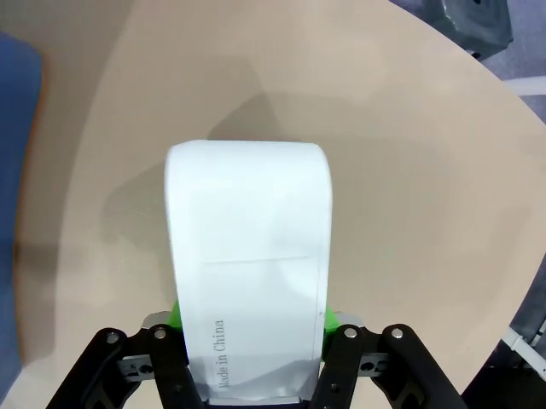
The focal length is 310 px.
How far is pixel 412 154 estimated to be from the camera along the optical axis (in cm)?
15.7

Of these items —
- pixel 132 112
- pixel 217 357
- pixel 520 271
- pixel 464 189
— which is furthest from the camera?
pixel 520 271

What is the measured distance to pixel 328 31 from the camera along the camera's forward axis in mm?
139

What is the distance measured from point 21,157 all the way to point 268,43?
0.153 m

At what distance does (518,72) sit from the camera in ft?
3.312

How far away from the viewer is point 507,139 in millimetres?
159

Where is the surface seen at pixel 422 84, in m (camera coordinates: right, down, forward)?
(0.083, -0.070, 0.148)

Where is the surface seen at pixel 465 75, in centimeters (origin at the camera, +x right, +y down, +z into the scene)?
(11.6, -8.2, 14.9)

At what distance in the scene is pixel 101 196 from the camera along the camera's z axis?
148 mm

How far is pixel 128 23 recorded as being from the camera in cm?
12.9

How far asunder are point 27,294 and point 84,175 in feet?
0.331

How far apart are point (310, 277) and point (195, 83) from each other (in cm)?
10.8

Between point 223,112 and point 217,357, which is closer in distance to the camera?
point 217,357

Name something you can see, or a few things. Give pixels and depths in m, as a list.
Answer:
- gripped clock [248,256]: 0.087 m

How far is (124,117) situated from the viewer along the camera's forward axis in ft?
0.461

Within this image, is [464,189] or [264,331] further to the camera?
[464,189]

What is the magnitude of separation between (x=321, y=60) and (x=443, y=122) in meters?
0.078

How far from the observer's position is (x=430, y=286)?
6.94 inches
